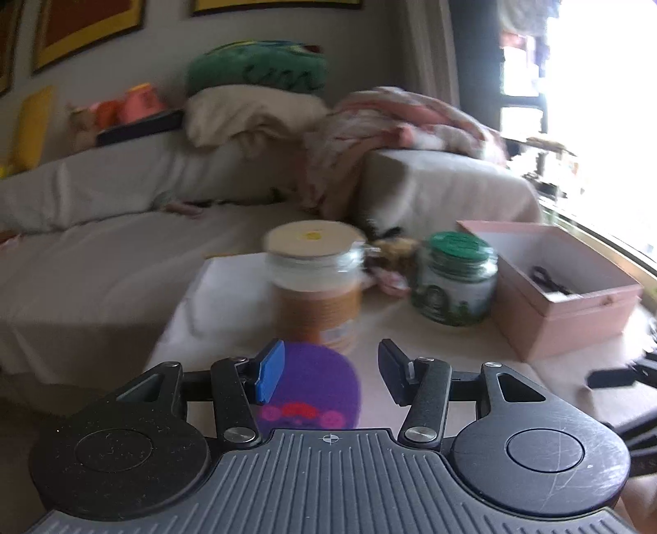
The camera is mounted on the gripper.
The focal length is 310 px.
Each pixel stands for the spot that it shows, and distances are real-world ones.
the spot at (259, 148) to the spot at (541, 342) straight line - 0.908 m
lens-to-spot at (541, 342) distance - 0.214 m
Distance (the spot at (314, 280), the spot at (276, 258)) - 0.029 m
depth to the spot at (314, 280) - 0.204 m
